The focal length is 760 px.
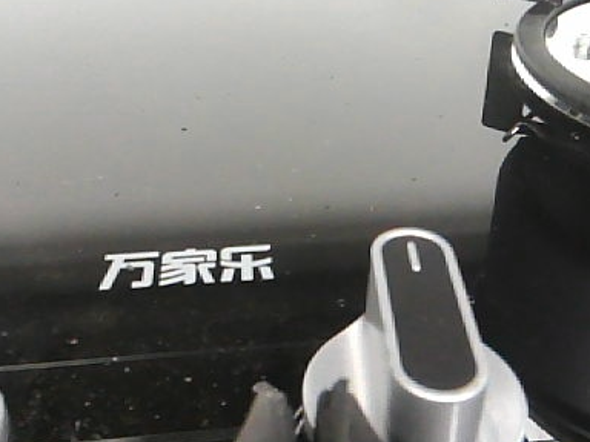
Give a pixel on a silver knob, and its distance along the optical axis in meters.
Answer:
(427, 372), 0.127 meters

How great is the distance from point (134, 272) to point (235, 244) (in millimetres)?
31

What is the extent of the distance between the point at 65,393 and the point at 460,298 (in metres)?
0.097

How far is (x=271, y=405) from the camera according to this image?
0.344 feet

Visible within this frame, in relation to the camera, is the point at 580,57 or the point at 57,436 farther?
the point at 580,57

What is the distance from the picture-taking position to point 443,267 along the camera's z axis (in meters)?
0.147

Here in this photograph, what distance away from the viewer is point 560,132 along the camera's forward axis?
0.895 feet

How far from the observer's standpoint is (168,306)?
0.204m

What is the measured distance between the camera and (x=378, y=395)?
0.453 feet

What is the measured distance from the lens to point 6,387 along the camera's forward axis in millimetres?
181

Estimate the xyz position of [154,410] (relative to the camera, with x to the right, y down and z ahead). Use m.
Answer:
(-0.032, 0.043, 0.174)

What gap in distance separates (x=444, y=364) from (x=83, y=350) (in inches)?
3.97

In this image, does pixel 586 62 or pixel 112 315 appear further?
pixel 586 62

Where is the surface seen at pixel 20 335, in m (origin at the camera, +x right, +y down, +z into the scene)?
(-0.071, 0.030, 0.197)

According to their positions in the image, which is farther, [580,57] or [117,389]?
[580,57]

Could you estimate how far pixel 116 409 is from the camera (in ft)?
0.573

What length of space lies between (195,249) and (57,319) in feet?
0.146

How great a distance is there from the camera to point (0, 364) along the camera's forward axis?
188 mm
